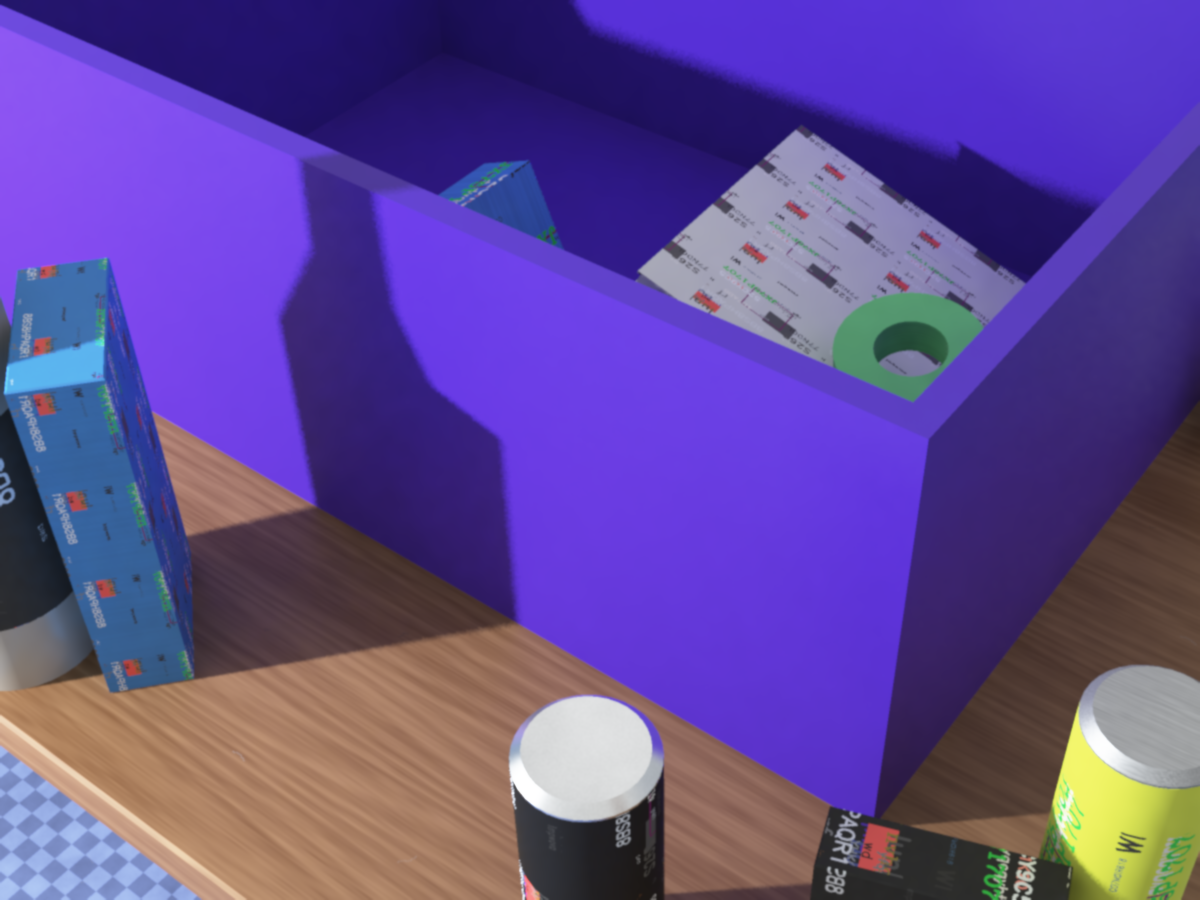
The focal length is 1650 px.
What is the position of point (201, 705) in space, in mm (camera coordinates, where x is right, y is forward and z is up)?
(-182, 751, -116)

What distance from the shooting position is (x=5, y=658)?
0.74 metres

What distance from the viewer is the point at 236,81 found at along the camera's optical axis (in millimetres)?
1036

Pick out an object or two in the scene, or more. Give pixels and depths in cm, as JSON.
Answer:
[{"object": "box", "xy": [101, 470], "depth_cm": 67.0}]

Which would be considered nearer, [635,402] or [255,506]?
[635,402]

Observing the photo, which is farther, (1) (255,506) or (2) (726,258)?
(1) (255,506)

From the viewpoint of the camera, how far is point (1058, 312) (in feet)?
1.99

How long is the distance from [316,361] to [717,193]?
1.203 ft

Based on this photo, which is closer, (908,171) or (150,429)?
(150,429)

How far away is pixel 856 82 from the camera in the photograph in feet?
3.18

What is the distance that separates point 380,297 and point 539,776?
0.24 m

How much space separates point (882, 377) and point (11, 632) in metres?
0.40

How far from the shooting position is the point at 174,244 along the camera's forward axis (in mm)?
786

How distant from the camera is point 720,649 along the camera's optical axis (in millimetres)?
688

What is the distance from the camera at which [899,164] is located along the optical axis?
984 millimetres

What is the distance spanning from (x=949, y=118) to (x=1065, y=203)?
8.2 cm

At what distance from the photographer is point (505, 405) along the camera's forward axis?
0.69 metres

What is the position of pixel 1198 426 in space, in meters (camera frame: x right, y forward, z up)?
(0.317, 0.873, 0.012)
